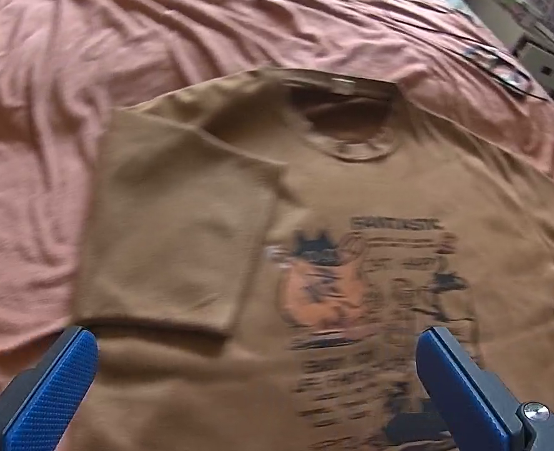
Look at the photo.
Give the depth of pixel (243, 65) relative to the camera. A rough figure will do.
Answer: ~42 cm
Locate the T-shirt with one point.
Answer: (350, 256)
